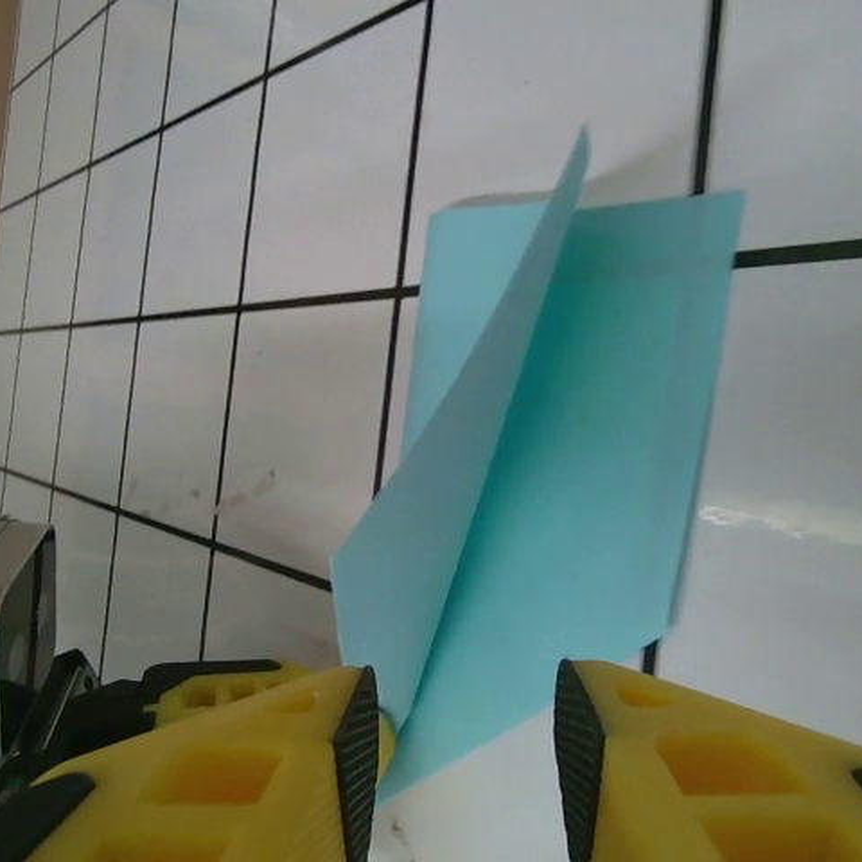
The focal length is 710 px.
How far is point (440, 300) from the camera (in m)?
0.218
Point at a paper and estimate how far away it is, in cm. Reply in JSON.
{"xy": [518, 546], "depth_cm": 19.1}
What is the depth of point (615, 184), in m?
0.179
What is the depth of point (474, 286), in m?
0.208
